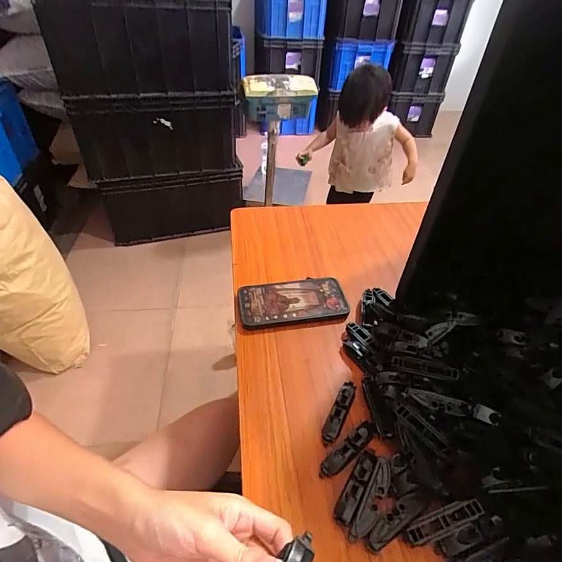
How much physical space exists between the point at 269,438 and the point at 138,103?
1.38 m

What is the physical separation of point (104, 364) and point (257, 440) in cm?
100.0

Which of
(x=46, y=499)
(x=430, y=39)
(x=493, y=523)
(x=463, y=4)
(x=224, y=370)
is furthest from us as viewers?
(x=430, y=39)

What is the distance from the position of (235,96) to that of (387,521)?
4.854ft

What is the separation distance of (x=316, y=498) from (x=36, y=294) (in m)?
1.02

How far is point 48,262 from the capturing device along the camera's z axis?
112.6 cm

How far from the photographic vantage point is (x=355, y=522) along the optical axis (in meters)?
0.33

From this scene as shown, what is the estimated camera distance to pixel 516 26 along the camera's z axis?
296mm

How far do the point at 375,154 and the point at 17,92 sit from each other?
167.4cm

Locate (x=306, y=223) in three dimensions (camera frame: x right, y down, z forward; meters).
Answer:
(0.052, -0.116, 0.723)

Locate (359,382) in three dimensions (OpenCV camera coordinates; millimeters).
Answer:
(98, 127, 447)

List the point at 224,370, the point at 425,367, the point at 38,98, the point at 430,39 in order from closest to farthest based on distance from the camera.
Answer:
the point at 425,367 < the point at 224,370 < the point at 38,98 < the point at 430,39

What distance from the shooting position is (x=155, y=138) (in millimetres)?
1453

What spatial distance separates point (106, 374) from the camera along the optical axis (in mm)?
1200

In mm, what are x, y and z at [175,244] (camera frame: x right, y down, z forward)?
(-509, -177, 1715)

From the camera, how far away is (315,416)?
41.5 cm

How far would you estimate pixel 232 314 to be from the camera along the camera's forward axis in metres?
1.35

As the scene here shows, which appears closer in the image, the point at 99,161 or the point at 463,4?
the point at 99,161

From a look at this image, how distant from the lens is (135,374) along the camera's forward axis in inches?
47.66

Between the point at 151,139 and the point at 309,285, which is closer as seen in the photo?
the point at 309,285

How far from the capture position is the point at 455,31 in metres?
2.12

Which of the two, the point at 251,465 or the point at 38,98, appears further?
the point at 38,98

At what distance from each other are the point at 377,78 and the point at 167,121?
2.842ft
